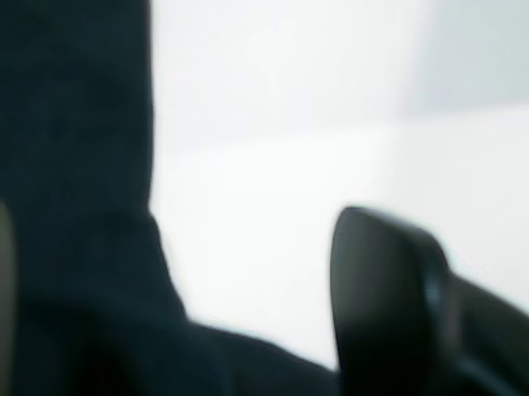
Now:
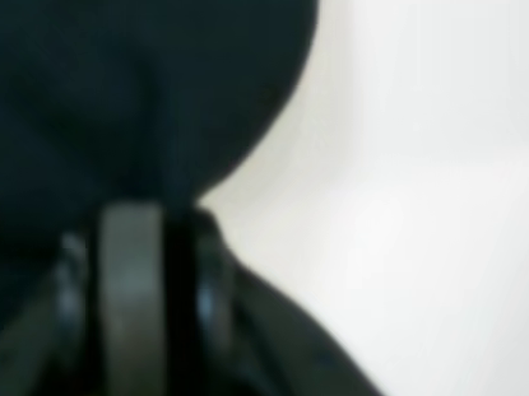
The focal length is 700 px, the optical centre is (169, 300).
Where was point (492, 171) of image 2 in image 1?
[394, 149]
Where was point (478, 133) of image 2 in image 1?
[383, 119]
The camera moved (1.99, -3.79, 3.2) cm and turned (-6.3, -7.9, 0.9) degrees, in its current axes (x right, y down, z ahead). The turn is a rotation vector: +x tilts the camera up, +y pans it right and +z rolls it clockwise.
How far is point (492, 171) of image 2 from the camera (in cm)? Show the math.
Same point in image 1: (394, 149)
Lens distortion: small
With the camera's turn undone = (394, 149) rotated by (6.3, 7.9, -0.9) degrees = (512, 50)
Disparity in y = 50 − 171 = -121 px
Pixels from centre = 50 − 300 = -250 px
Depth = (focal length × move down − pixels from centre × move ahead) / disparity = (700 × (-3.79) − (-250) × 3.2) / (-121) = (-2653 − (-800)) / (-121) = -1853 / (-121) = 15.3 cm
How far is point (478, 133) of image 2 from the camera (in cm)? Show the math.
Same point in image 1: (383, 119)
Lens distortion: small
With the camera's turn undone = (383, 119) rotated by (6.3, 7.9, -0.9) degrees = (501, 17)
Disparity in y = 17 − 133 = -116 px
Pixels from centre = 17 − 300 = -283 px
Depth = (focal length × move down − pixels from centre × move ahead) / disparity = (700 × (-3.79) − (-283) × 3.2) / (-116) = (-2653 − (-905.6)) / (-116) = -1747.4 / (-116) = 15.1 cm
